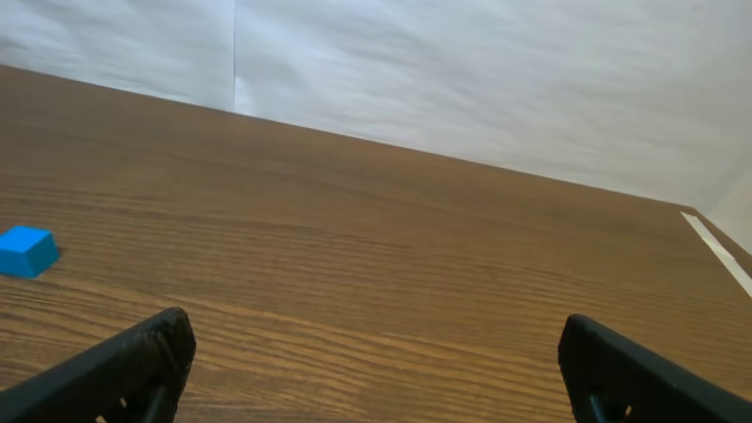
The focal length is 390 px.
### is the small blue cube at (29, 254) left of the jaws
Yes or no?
Yes

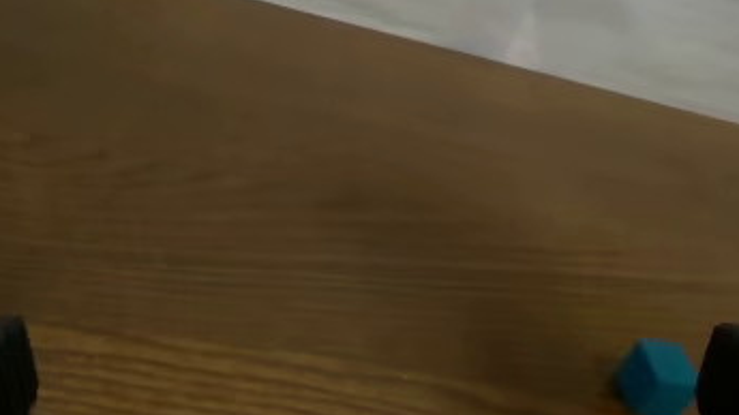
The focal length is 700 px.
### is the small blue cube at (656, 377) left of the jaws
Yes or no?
No

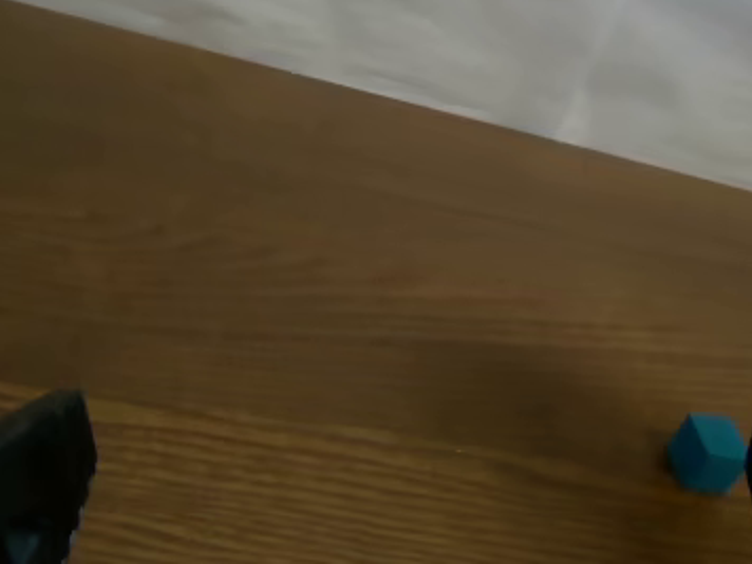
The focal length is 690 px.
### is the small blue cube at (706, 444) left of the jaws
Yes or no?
No

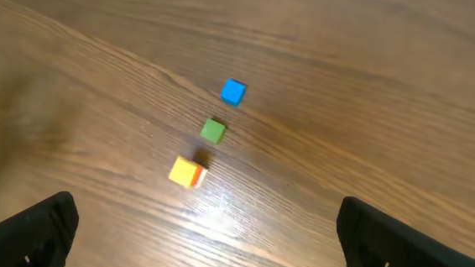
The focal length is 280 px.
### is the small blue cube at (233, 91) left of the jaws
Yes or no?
No

